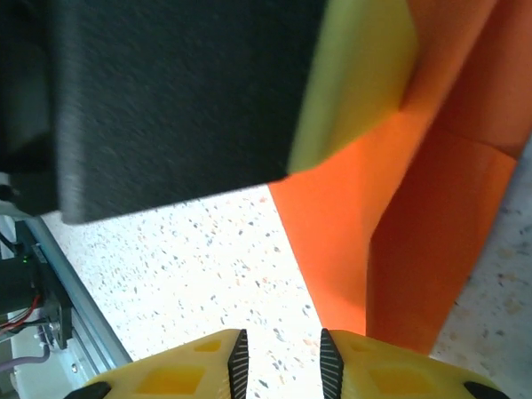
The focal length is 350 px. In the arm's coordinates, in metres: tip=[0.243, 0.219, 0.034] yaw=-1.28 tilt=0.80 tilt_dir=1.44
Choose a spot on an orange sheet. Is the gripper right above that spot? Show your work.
Orange sheet: pixel (489, 64)
Where the gripper would land: (344, 311)
Error right in the picture ≈ 0.037 m
Error up in the picture ≈ 0.069 m
Picture right, in the arm's axes = (cos(yaw), sin(yaw)) = (cos(-1.28), sin(-1.28)) = (0.287, -0.958)
Picture up, in the arm's axes = (-sin(yaw), cos(yaw)) = (0.958, 0.287)
Move = error right · picture right + error up · picture up = 0.037 · (0.287, -0.958) + 0.069 · (0.958, 0.287) = (0.077, -0.016) m
Goal = tip + move = (0.243, 0.219) + (0.077, -0.016) = (0.320, 0.203) m
Length of the move = √(0.077² + (-0.016)²) = 0.079 m
Lined up (within 0.02 m)? 0.079 ≥ 0.02, so no
